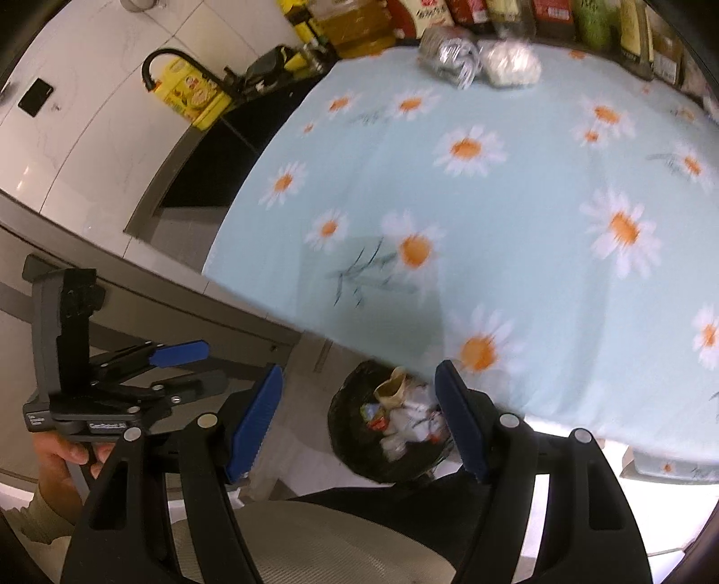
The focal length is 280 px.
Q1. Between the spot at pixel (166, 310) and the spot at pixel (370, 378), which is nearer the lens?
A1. the spot at pixel (370, 378)

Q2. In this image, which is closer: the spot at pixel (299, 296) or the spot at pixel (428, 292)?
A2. the spot at pixel (428, 292)

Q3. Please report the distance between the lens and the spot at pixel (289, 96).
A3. 440 millimeters

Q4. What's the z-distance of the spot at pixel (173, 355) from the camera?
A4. 204 millimeters

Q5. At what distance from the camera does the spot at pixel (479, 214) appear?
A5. 161 millimeters

